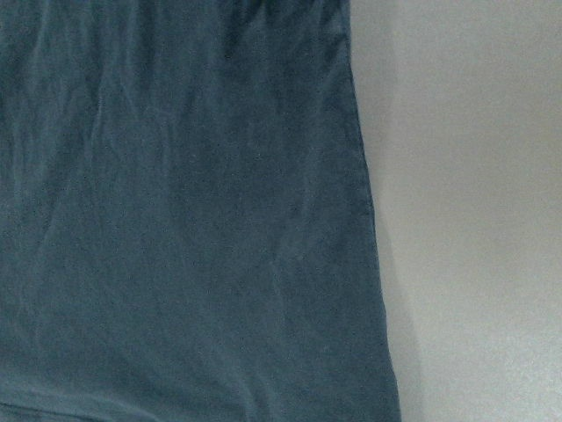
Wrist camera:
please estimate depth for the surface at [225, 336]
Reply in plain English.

Roughly 27.9 cm from the viewpoint.

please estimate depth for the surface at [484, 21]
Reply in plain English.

That's 19.8 cm.

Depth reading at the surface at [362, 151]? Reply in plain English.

The depth is 22.6 cm.

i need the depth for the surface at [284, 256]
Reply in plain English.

Approximately 25.4 cm.

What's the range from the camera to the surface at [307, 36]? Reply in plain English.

That's 22.4 cm.

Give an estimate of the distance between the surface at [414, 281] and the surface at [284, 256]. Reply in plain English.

It's about 7.8 cm.

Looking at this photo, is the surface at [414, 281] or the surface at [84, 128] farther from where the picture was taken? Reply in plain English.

It would be the surface at [84, 128].

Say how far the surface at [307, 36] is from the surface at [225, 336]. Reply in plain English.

Somewhere around 19.8 cm.

